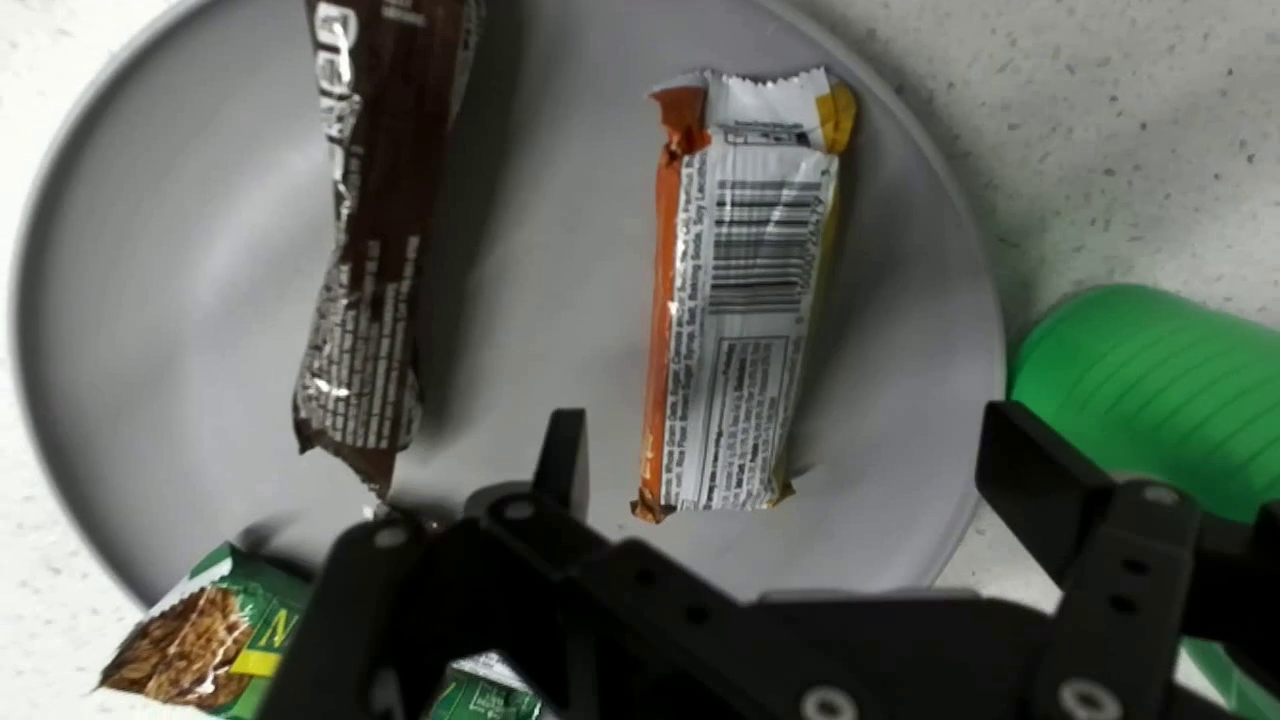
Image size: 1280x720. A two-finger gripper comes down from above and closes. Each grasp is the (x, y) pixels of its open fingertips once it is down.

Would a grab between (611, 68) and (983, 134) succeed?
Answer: No

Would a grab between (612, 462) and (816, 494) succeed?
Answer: No

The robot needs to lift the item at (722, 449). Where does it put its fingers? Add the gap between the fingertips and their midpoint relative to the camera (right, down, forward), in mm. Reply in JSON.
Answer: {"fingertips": [[618, 297], [845, 341]], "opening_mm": 63, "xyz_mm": [23, -8, 196]}

